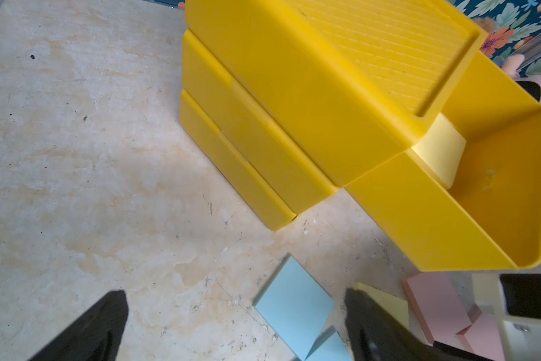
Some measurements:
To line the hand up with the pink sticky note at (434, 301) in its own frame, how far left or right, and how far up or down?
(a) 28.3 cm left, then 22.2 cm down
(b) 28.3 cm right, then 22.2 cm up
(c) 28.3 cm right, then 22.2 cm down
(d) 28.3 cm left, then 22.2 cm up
(c) 28.3 cm right, then 22.2 cm down
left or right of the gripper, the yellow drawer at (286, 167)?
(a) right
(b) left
(a) right
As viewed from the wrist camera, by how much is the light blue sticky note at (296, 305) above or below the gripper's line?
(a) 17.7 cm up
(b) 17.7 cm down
(b) 17.7 cm down
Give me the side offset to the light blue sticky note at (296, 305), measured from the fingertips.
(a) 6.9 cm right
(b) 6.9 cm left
(a) 6.9 cm right
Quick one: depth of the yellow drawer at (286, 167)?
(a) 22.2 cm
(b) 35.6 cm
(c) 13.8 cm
(a) 22.2 cm
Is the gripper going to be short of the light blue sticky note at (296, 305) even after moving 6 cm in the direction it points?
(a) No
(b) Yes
(b) Yes
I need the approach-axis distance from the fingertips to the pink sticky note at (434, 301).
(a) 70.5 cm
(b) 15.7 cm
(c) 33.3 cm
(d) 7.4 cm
(b) 15.7 cm
